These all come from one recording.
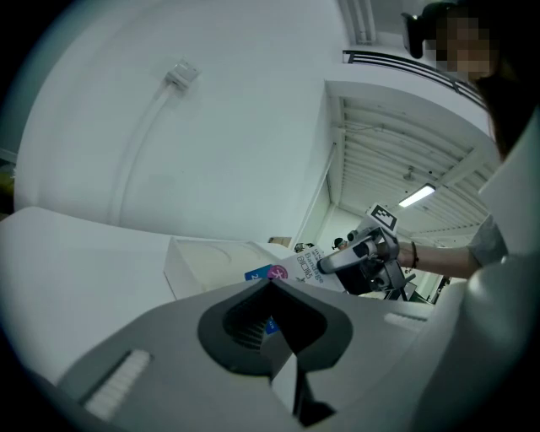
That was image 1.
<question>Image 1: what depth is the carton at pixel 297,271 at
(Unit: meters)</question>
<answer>~0.171 meters</answer>
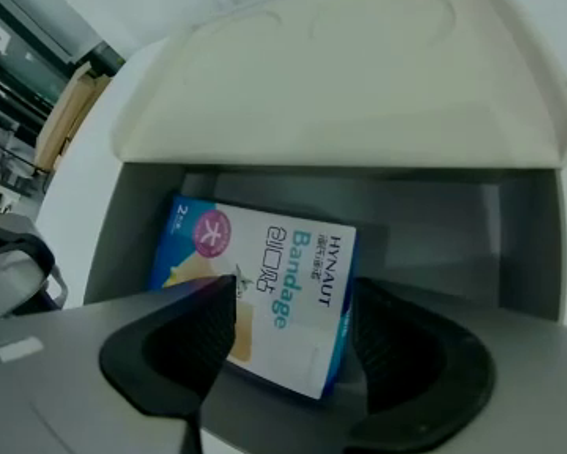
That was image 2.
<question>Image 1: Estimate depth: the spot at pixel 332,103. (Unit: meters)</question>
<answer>~1.195 meters</answer>
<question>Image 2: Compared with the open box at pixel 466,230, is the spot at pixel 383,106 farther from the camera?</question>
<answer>no</answer>
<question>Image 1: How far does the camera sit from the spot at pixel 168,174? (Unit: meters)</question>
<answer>~0.353 meters</answer>
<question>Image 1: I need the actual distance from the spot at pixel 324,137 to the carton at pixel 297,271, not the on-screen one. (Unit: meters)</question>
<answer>~1.840 meters</answer>
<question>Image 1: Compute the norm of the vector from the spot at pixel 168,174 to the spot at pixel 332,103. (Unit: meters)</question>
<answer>~1.889 meters</answer>
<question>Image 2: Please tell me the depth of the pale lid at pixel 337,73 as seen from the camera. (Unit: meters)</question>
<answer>~0.089 meters</answer>
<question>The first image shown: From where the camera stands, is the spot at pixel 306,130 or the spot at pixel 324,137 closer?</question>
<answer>the spot at pixel 306,130</answer>
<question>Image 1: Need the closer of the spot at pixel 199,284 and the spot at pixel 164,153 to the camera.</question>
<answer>the spot at pixel 199,284</answer>
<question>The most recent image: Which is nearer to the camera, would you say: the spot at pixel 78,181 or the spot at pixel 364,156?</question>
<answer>the spot at pixel 364,156</answer>
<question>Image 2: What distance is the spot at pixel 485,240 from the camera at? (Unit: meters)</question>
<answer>~0.104 meters</answer>
